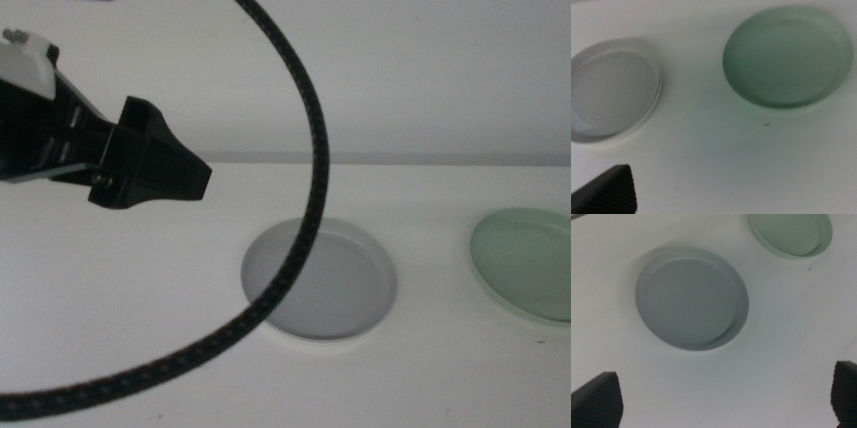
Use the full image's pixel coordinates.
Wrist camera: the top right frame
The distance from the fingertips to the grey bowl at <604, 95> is 41 cm.
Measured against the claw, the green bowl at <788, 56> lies right.
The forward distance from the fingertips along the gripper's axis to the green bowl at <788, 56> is 34 cm.
